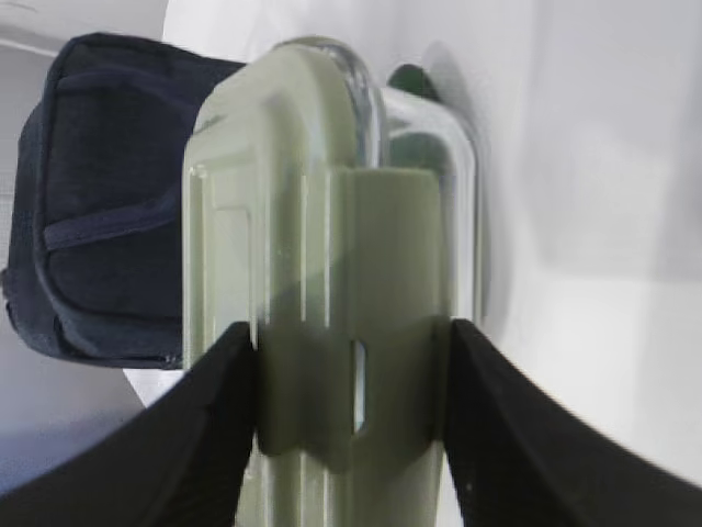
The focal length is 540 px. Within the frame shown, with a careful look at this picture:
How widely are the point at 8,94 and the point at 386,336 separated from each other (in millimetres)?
1359

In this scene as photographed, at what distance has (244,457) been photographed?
0.102 meters

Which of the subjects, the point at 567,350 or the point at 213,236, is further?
the point at 567,350

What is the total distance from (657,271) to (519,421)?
163mm

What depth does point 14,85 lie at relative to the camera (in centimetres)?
118.2

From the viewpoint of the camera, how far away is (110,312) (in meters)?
0.323

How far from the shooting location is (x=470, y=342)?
0.104 meters

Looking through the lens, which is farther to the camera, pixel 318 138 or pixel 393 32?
pixel 393 32

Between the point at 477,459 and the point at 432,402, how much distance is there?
0.019 metres

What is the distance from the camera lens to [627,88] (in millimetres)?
227

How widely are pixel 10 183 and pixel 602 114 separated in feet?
4.223

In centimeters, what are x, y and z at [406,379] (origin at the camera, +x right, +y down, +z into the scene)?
(1.0, 2.6, 10.3)

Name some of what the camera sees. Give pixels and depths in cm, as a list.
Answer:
- lunch box (319, 276): 9.7 cm

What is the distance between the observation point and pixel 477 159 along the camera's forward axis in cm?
29.1

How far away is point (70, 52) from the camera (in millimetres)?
366

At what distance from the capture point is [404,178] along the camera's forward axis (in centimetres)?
9.9

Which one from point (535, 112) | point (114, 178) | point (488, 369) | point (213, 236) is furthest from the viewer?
point (114, 178)

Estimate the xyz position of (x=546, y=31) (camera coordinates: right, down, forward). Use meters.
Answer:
(0.094, -0.103, 0.263)
